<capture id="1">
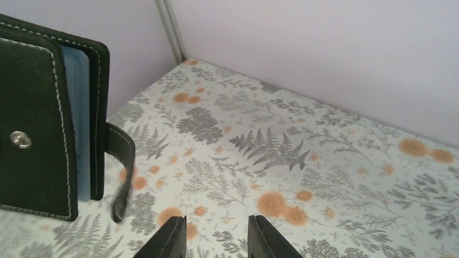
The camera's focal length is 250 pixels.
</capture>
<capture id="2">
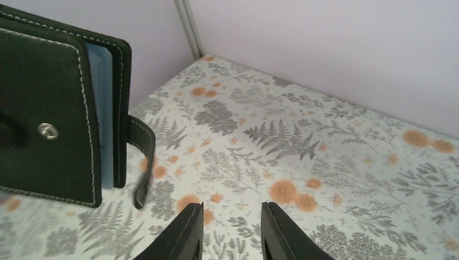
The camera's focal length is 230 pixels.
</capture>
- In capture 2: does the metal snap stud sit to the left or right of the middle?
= left
